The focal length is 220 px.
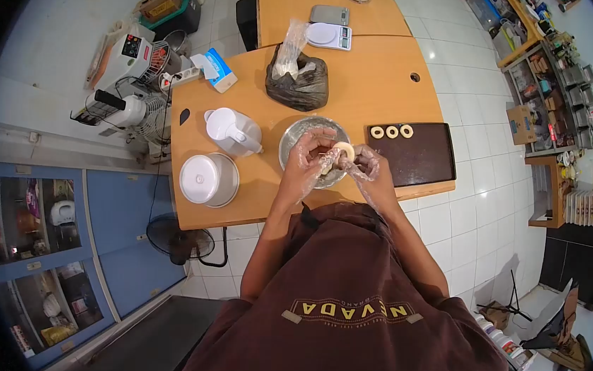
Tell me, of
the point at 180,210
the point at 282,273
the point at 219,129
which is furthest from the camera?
the point at 180,210

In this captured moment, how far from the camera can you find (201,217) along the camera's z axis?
0.826 meters

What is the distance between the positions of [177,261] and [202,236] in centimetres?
27.6

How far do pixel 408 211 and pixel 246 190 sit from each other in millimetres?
1164

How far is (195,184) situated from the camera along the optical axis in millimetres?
702

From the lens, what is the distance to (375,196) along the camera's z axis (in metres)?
0.348

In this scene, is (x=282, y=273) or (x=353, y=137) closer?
(x=282, y=273)

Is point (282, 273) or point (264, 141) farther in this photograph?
point (264, 141)

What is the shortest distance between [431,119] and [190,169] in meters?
0.946

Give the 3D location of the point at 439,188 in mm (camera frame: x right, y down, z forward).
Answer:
(563, 13, 724)

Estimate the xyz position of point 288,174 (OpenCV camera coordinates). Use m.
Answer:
(-0.013, -0.018, 0.367)

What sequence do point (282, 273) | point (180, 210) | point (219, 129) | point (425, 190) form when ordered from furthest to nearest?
point (180, 210) > point (425, 190) > point (219, 129) > point (282, 273)

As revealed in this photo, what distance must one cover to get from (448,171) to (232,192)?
857 millimetres

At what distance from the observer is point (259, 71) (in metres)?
0.807

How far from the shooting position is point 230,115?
0.606 m

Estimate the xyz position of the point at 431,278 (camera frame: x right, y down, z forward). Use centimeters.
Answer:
(25.7, 18.2, 33.1)

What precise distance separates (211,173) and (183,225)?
0.346 m

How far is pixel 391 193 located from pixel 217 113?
21.08 inches

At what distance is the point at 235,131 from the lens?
1.974 ft

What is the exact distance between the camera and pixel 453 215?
1370 millimetres

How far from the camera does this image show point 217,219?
2.699 feet

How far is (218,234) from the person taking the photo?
1537 mm
